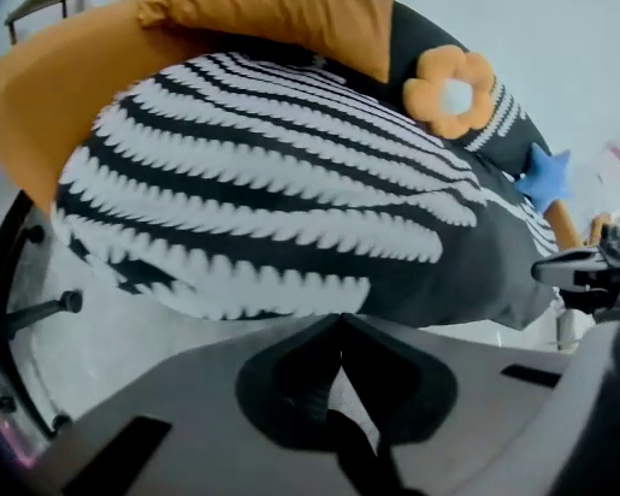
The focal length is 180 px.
So how far is the spot at pixel x=219, y=123 from the spot at pixel x=408, y=220 in mm? Reply in plain English. Answer: 246mm or so.
Looking at this photo, what's the depth of the spot at pixel x=219, y=123 in mm? Reply in plain English. Answer: I'd estimate 174mm.
Which is the closer of the two, the spot at pixel x=330, y=273 or the spot at pixel x=205, y=273? Reply in plain English. Answer: Going with the spot at pixel x=205, y=273.
Quick one: the spot at pixel x=352, y=287 nearer the lens than the spot at pixel x=408, y=220? Answer: Yep
Report the depth value at the spot at pixel x=202, y=125. Use mm. Reply in plain English. Answer: About 168mm from the camera.
